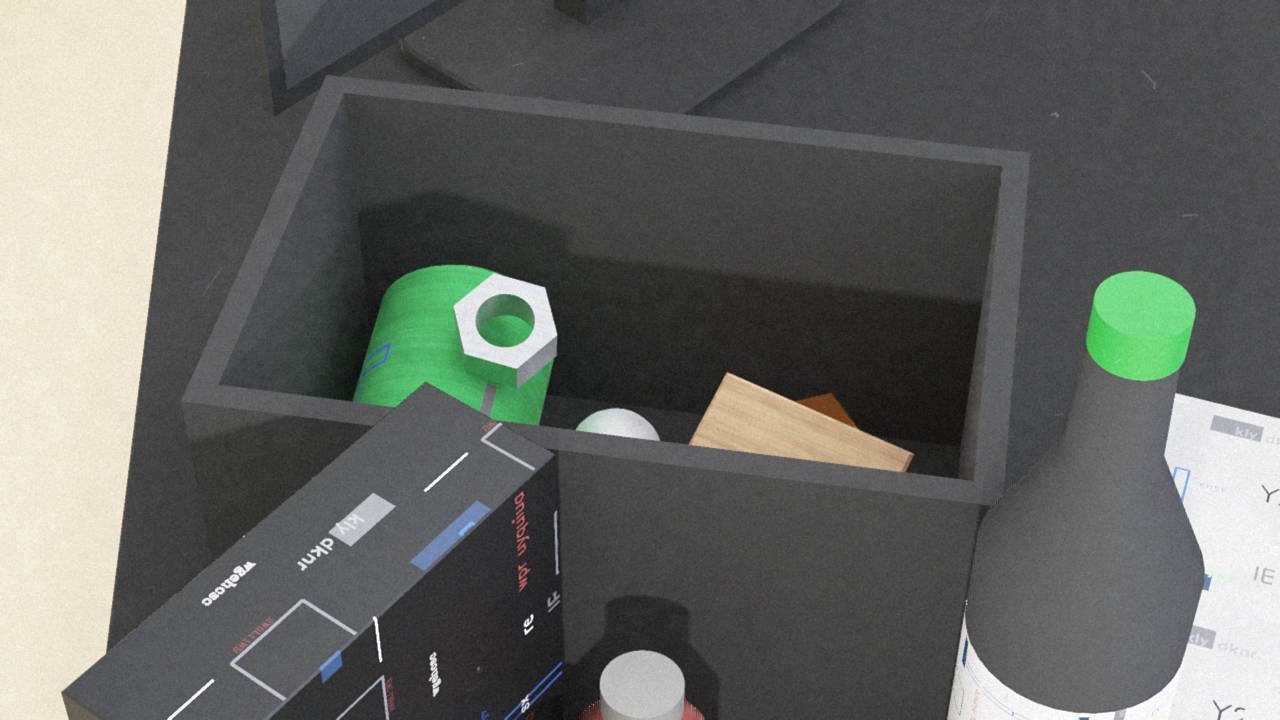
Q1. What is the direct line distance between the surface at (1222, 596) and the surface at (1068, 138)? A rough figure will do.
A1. Around 330 mm, point to point.

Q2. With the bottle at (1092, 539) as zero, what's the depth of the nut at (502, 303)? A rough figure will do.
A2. 226 mm farther.

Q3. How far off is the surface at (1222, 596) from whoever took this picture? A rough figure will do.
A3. The depth is 975 mm.

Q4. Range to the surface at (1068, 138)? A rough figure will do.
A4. Approximately 1221 mm.

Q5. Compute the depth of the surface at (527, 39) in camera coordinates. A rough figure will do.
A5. The surface at (527, 39) sits about 1266 mm away.

